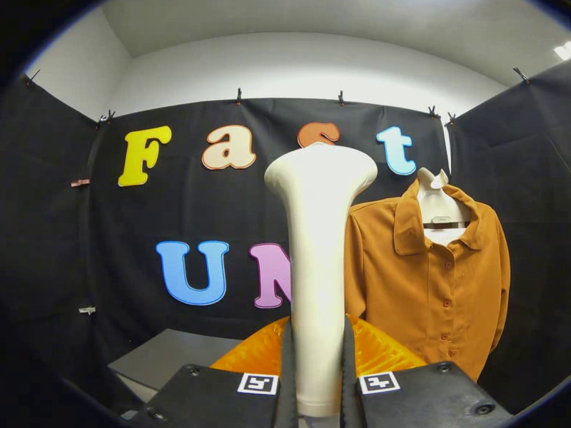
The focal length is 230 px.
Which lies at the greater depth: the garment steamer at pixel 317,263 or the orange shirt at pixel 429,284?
The orange shirt
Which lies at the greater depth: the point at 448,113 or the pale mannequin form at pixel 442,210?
The point at 448,113
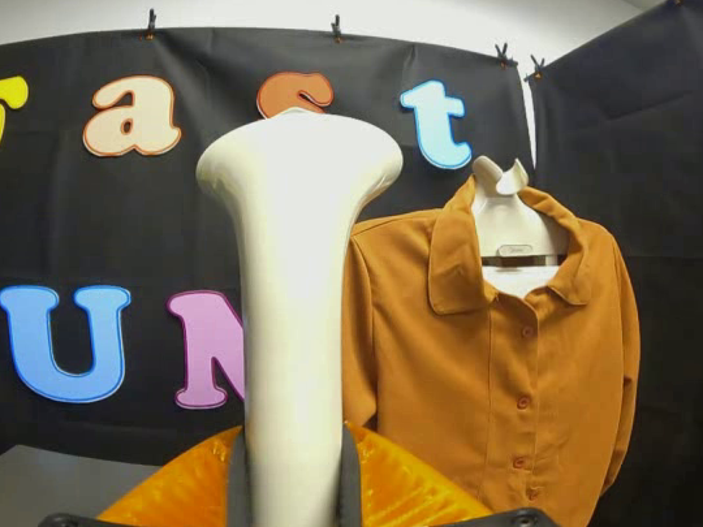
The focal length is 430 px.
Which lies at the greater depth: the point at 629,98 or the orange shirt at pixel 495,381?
The point at 629,98
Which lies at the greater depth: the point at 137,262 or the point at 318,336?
The point at 137,262
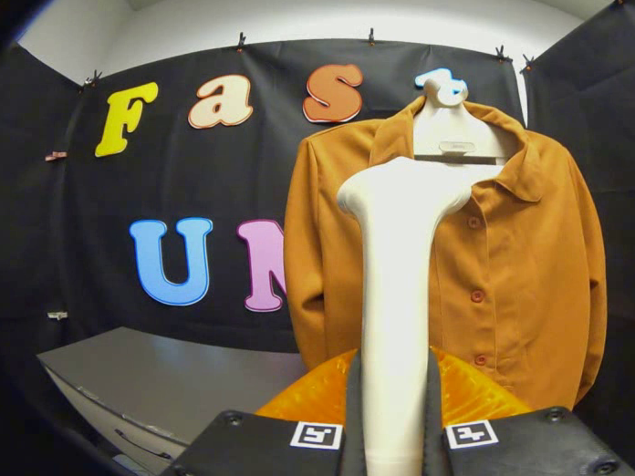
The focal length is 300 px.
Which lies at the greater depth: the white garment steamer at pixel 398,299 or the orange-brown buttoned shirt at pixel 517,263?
The orange-brown buttoned shirt
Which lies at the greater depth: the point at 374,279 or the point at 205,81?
The point at 205,81
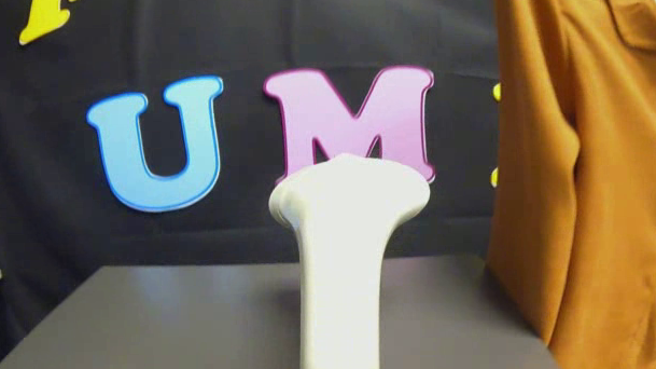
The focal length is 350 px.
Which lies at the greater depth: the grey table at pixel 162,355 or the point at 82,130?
The point at 82,130
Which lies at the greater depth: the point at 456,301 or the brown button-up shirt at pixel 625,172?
The point at 456,301
